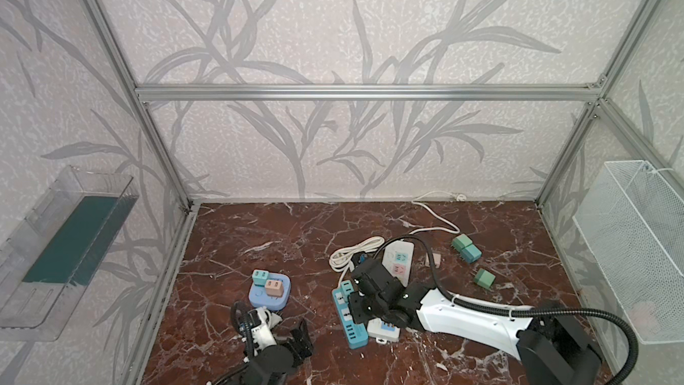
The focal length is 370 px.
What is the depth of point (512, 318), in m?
0.519
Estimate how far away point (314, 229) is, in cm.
117.7
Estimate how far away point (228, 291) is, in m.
1.033
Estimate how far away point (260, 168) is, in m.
1.196
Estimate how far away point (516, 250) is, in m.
1.125
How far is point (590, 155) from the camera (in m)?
1.054
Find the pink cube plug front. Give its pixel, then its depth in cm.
(274, 288), 95.1 cm
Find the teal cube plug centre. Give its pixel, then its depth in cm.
(260, 277), 97.2 cm
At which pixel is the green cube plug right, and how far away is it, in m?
(484, 278), 1.034 m
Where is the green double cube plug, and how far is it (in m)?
(467, 249), 1.090 m
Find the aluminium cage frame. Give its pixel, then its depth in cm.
(141, 94), 96.4 cm
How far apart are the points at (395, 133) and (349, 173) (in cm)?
19.9
